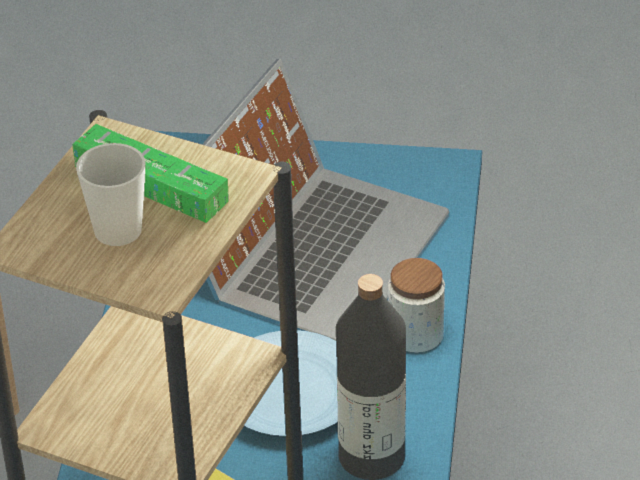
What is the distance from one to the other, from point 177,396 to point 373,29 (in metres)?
2.825

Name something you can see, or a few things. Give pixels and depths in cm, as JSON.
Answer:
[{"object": "cup", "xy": [113, 191], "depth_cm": 227.2}, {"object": "box", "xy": [167, 176], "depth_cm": 236.7}]

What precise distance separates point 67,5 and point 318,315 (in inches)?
89.04

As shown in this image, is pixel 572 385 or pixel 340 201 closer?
pixel 340 201

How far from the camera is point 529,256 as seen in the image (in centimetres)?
446.8

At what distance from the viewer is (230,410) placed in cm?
254.5

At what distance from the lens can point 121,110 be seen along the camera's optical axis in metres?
4.851

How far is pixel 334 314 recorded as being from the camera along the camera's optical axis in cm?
306.6

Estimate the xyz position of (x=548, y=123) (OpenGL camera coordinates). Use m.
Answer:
(0.498, 0.254, -4.784)

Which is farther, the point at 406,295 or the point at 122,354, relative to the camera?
the point at 406,295

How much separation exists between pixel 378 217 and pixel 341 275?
135 mm

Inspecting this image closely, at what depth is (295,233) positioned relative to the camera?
125.68 inches

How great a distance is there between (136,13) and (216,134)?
209.3cm

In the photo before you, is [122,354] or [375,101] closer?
[122,354]

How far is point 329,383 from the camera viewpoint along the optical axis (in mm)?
2978

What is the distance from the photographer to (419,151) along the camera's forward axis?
10.971ft

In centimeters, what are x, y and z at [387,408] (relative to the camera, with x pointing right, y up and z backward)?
(8.5, -21.3, -276.9)

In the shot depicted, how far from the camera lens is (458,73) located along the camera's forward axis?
4922 millimetres
